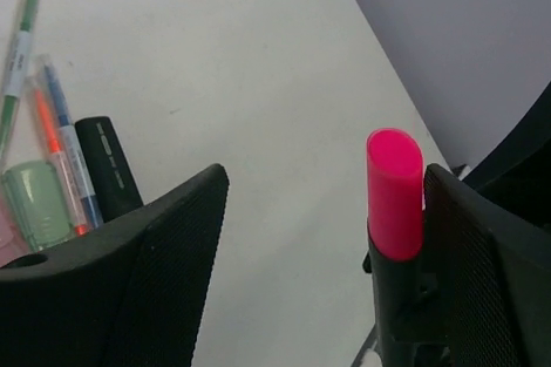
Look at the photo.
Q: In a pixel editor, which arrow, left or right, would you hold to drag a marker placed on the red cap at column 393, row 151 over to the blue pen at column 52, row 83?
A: Left.
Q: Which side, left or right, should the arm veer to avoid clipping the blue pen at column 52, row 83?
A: Right.
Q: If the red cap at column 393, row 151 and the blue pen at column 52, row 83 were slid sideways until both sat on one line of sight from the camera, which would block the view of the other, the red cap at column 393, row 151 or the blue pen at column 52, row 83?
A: The red cap.
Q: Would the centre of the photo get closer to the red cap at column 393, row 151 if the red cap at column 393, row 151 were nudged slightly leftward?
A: Yes.
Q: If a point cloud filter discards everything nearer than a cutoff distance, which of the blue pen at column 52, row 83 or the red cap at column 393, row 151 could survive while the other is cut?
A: The blue pen.
